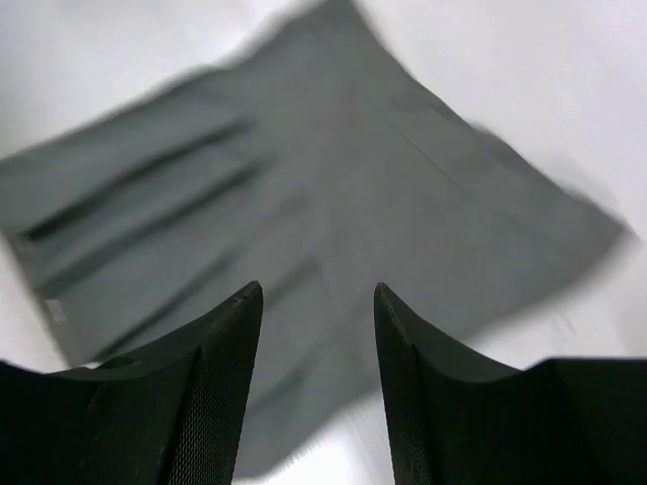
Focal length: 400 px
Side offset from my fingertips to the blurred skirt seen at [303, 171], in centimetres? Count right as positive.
-2.2

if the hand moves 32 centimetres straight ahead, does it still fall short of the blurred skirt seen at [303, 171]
No

